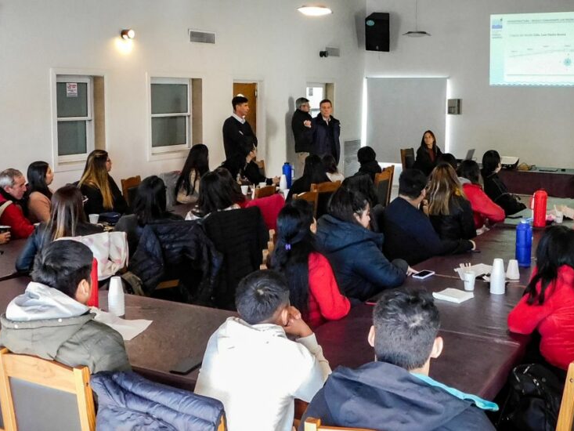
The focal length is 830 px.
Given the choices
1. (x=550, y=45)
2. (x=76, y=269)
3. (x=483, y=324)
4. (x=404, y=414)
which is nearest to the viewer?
(x=404, y=414)

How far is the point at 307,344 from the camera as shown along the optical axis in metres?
2.85

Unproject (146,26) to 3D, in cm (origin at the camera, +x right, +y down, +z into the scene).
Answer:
(-150, -202, 879)

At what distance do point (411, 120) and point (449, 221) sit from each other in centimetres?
792

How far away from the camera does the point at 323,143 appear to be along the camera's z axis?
446 inches

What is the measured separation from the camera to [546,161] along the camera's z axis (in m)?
12.4

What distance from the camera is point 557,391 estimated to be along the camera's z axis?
2.93m

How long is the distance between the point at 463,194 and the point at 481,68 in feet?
24.4

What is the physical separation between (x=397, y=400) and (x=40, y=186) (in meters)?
4.54

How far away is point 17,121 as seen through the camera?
742 centimetres

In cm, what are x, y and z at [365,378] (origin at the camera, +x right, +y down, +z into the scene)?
(19, 41, 208)

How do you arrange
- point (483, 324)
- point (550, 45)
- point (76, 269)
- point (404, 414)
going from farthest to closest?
point (550, 45)
point (483, 324)
point (76, 269)
point (404, 414)

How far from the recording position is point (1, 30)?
714 cm

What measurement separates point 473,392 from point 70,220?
233cm

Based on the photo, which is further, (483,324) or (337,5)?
(337,5)

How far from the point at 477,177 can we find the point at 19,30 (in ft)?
13.8

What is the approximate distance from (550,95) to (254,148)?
16.1 feet

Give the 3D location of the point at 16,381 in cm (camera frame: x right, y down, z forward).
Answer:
(-81, 50, 246)

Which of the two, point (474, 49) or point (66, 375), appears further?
point (474, 49)

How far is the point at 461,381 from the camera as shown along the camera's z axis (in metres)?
2.77

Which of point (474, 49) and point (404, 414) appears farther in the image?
point (474, 49)

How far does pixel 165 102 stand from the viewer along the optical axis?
9426mm

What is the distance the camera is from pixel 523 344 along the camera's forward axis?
3.20m
